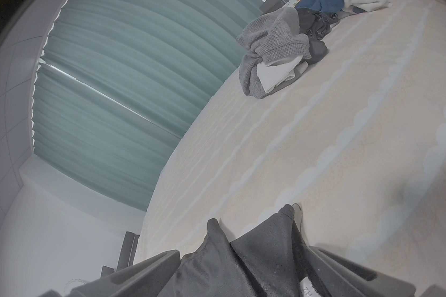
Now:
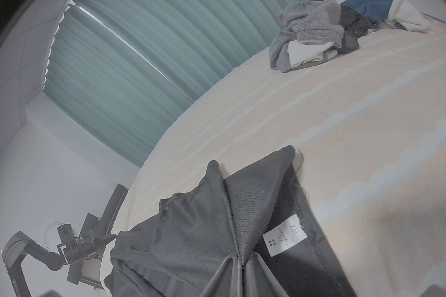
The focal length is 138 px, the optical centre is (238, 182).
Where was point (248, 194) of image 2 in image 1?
[257, 263]
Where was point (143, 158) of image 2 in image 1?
[146, 202]
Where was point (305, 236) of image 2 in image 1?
[320, 296]
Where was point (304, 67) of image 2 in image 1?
[278, 89]
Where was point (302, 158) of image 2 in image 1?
[301, 211]
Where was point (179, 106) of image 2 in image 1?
[169, 145]
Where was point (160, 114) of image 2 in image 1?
[152, 156]
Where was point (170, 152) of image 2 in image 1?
[170, 199]
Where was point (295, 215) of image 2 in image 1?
[306, 277]
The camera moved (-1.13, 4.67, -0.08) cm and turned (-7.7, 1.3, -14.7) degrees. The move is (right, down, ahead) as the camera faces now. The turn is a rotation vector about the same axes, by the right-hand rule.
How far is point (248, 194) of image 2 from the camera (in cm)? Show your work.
Same point in image 1: (257, 263)
Lens distortion: too large to triangulate
Depth by eye ≈ 11.8 cm
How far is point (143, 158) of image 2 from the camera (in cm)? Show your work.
Same point in image 1: (146, 202)
Lens distortion: too large to triangulate
Depth by eye ≈ 214.5 cm
